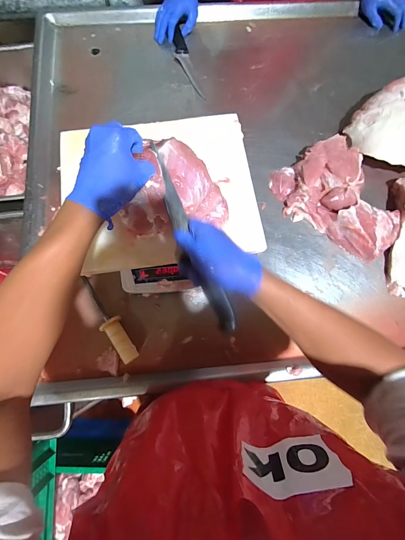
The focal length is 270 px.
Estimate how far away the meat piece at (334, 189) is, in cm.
67.0
